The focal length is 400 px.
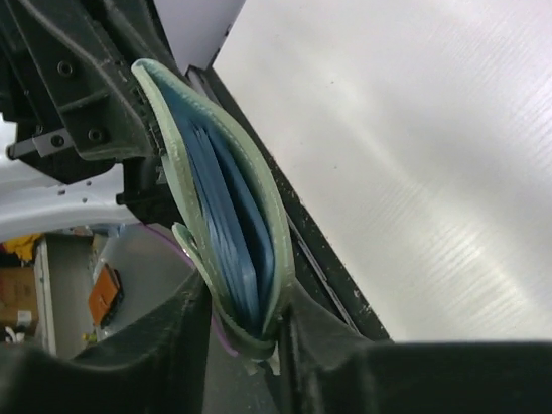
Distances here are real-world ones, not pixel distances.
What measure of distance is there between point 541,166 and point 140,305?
2.066ft

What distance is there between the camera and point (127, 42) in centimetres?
15.0

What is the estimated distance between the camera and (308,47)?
0.450m

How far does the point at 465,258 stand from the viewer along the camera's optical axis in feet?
0.945

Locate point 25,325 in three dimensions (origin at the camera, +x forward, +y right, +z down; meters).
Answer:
(1.940, -1.287, 0.610)

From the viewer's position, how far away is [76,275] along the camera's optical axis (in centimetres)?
247.6

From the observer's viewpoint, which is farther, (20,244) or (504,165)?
(20,244)

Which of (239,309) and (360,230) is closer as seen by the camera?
(239,309)

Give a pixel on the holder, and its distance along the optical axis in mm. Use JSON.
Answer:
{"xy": [228, 216], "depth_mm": 115}

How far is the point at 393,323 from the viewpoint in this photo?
32.3cm

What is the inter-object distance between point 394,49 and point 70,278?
2.568 metres

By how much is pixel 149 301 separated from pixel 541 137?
59.6cm

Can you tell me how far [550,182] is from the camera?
0.841ft

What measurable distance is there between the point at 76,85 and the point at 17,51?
0.150 ft

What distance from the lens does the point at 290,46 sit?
0.476 meters

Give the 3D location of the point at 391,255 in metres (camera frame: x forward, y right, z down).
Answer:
(0.334, 0.096, 0.041)

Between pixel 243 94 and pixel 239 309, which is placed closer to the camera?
pixel 239 309

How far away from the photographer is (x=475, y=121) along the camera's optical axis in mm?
298
